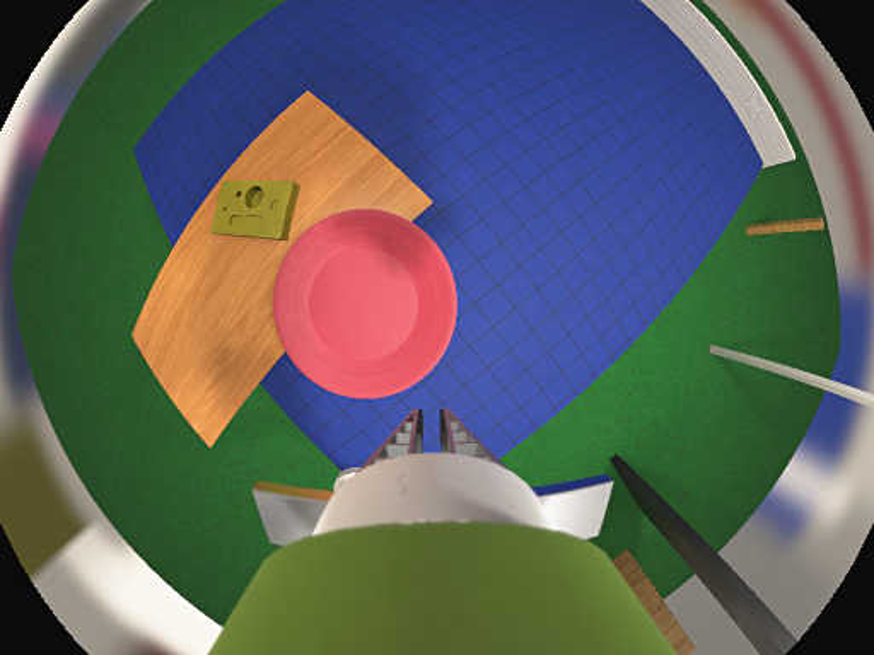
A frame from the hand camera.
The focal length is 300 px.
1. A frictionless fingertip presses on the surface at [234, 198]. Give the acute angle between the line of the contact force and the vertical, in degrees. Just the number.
1
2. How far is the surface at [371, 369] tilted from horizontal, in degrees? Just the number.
20
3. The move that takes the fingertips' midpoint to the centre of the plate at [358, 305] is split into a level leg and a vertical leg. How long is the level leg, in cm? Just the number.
10
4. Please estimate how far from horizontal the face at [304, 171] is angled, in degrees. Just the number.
0
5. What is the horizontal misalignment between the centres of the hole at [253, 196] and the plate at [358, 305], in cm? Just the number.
23
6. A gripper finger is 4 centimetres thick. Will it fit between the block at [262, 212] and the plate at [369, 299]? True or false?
false
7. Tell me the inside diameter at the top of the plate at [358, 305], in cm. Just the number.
24
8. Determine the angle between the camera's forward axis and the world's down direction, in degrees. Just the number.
8
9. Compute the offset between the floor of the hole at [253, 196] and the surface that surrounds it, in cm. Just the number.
2
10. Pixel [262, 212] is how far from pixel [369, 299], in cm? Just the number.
20
